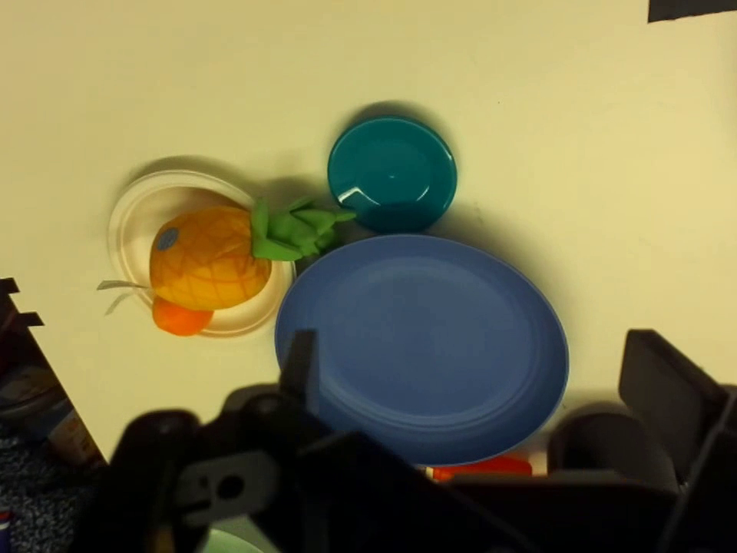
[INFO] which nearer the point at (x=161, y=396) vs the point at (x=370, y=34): The point at (x=370, y=34).
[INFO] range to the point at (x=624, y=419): 493 millimeters.
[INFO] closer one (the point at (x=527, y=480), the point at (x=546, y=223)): The point at (x=527, y=480).
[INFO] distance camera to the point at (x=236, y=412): 114 millimeters.
